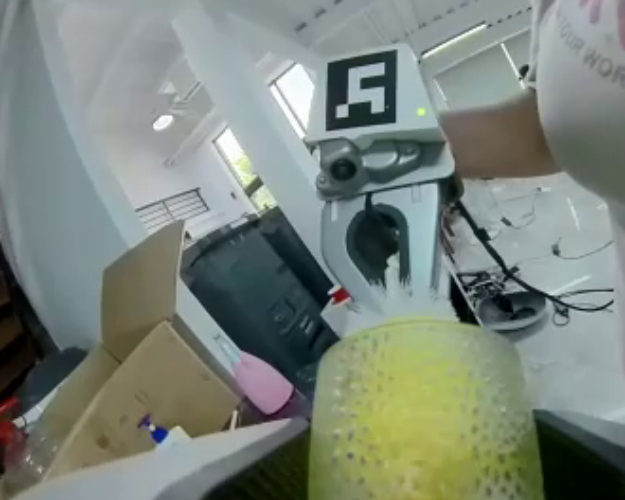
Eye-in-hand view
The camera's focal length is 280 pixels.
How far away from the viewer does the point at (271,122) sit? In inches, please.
Around 59.3 inches
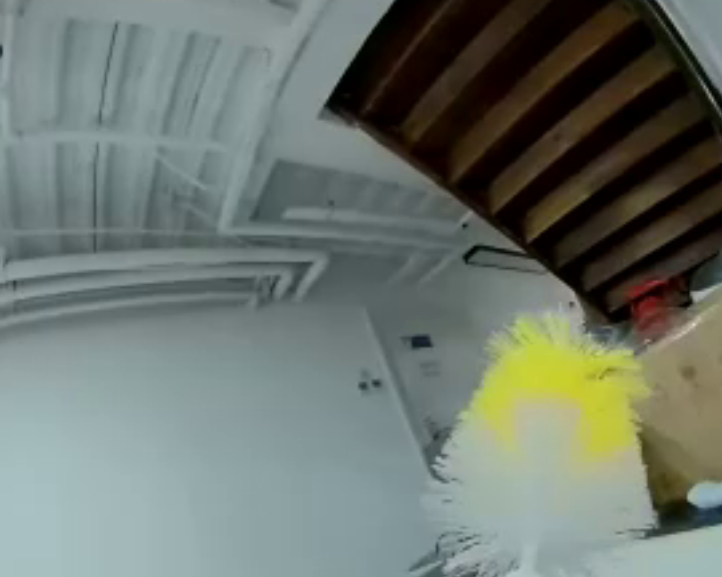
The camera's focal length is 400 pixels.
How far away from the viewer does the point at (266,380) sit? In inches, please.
Around 103.0 inches
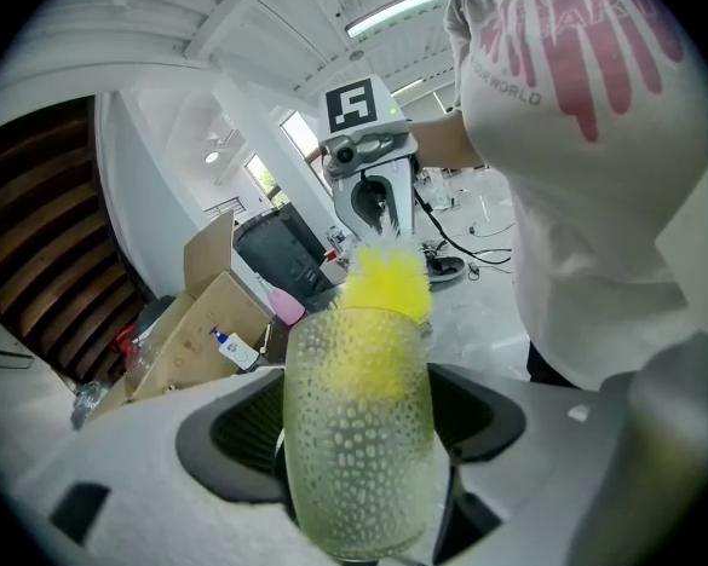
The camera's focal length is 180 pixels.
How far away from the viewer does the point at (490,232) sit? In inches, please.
Around 63.0 inches
